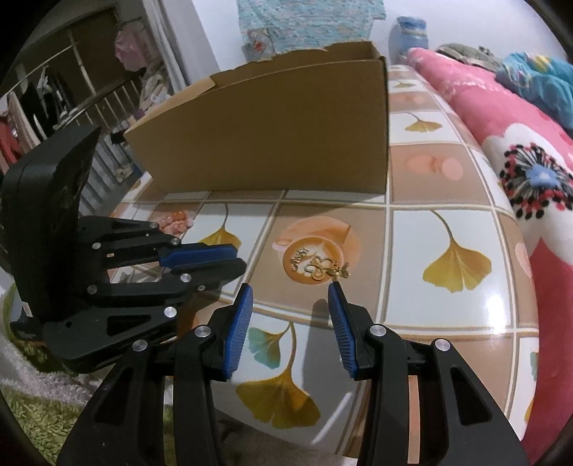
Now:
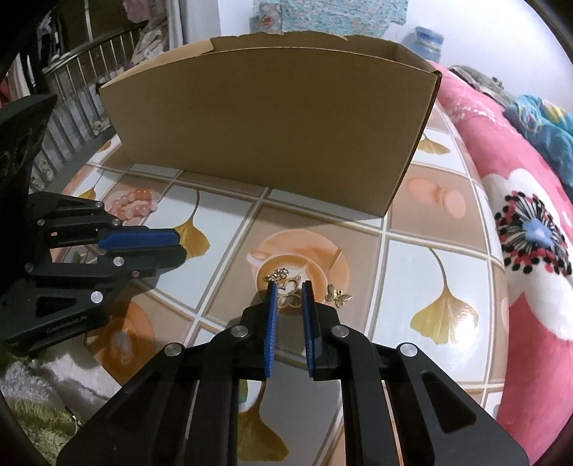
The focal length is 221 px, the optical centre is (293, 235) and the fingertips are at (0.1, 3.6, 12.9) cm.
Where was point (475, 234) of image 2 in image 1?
[475, 190]
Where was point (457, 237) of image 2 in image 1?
[457, 196]
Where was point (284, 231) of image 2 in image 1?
[301, 220]
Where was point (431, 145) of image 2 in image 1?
[424, 124]
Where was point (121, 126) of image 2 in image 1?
[150, 165]
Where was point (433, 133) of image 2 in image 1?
[425, 114]
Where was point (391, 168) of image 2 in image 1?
[375, 147]
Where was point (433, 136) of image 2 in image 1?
[425, 116]
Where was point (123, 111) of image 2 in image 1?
[151, 150]
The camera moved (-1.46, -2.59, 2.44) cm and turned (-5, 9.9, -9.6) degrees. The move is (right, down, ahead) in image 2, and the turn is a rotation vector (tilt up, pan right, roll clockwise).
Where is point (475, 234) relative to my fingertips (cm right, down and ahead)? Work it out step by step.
Same point in image 1: (475, 190)
Lens distortion: large, but it has little effect on this depth
Without the rotation = (475, 190) rotated by (5, -9.9, 9.6) degrees = (426, 201)
Shift in x = 426 − 475 = -49 px
Pixels from centre = 426 − 293 = 133 px
Depth = (focal length × move right − pixels from centre × move ahead) ÷ shift = (221 × (-1.46) − 133 × 2.44) ÷ (-49) = (-322.66 − 324.52) ÷ (-49) = -647.18 ÷ (-49) = 13.2 cm
Right of the camera ≈ 14.6 cm
Down from the camera ≈ -0.1 cm
From the fingertips = (right, down, depth) − fingertips = (14.6, -0.1, 13.2) − (0.1, 3.6, 12.9) = (14.5, -3.7, 0.3) cm
Would the fingertips close on that exact spot? no
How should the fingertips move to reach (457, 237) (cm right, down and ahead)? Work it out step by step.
Same point in image 1: (457, 196)
Lens distortion: large, but it has little effect on this depth
Without the rotation = (457, 196) rotated by (5, -9.9, 9.6) degrees = (411, 204)
Shift in x = 411 − 457 = -46 px
Pixels from centre = 411 − 293 = 118 px
Depth = (focal length × move right − pixels from centre × move ahead) ÷ shift = (221 × (-1.46) − 118 × 2.44) ÷ (-46) = (-322.66 − 287.92) ÷ (-46) = -610.58 ÷ (-46) = 13.3 cm
Right of the camera ≈ 12.4 cm
Down from the camera ≈ 0.1 cm
From the fingertips = (right, down, depth) − fingertips = (12.4, 0.1, 13.3) − (0.1, 3.6, 12.9) = (12.3, -3.5, 0.4) cm
Would the fingertips close on that exact spot? no
